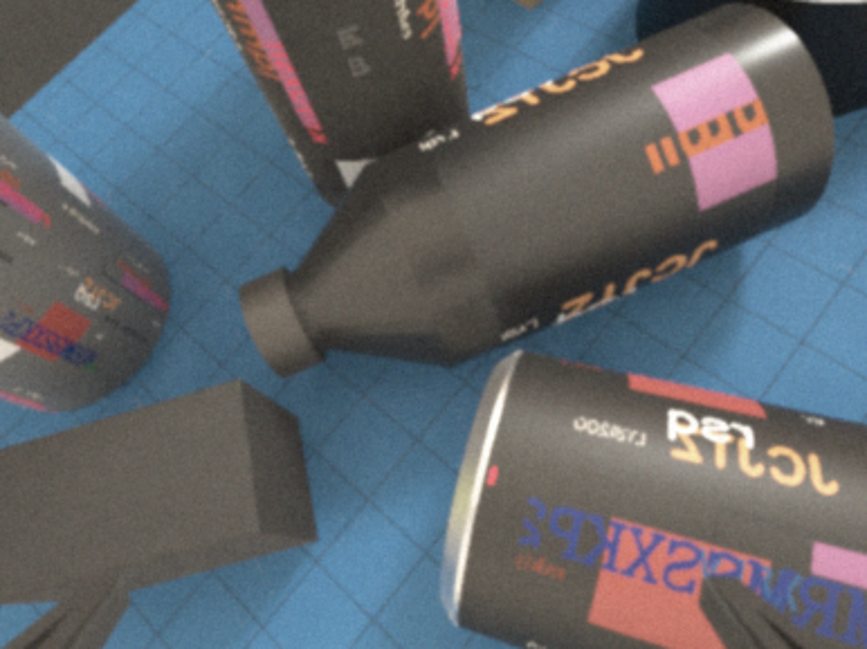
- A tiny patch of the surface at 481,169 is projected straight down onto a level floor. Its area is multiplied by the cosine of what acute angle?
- approx. 1°
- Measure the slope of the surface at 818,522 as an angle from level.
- approx. 8°
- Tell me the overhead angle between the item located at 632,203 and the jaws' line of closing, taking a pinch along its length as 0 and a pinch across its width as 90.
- approx. 21°
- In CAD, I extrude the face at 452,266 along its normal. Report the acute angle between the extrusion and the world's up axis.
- approx. 36°
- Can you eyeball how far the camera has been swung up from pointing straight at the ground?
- approx. 23°
